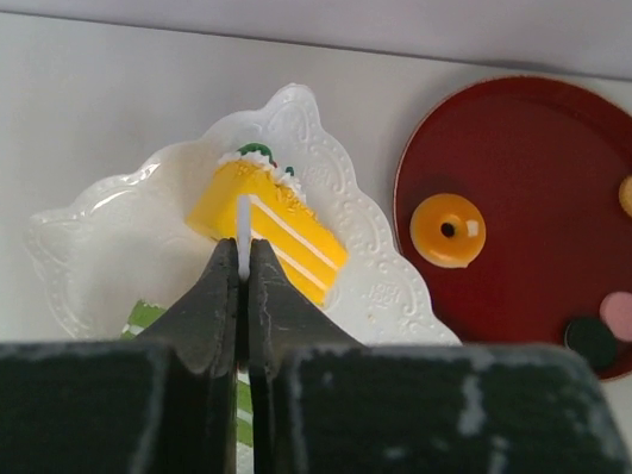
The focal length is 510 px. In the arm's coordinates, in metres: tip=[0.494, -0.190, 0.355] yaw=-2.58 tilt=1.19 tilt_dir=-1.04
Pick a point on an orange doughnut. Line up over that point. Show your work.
Orange doughnut: at (446, 220)
Going straight down, the gripper lands at: (225, 322)
Gap right in the image ≈ 0.205 m
Gap up in the image ≈ 0.088 m
Image right, in the arm's axes = (cos(yaw), sin(yaw)) = (cos(-2.58), sin(-2.58)) = (-0.846, -0.533)
Image up, in the arm's axes = (-sin(yaw), cos(yaw)) = (0.533, -0.846)
Move = gap right · image right + gap up · image up = 0.205 · (-0.846, -0.533) + 0.088 · (0.533, -0.846) = (-0.127, -0.184) m
Goal = tip + move = (0.494, -0.190) + (-0.127, -0.184) = (0.367, -0.374) m
Length of the move = √((-0.127)² + (-0.184)²) = 0.224 m
Already lined up (within 0.02 m)? 0.224 ≥ 0.02, so no
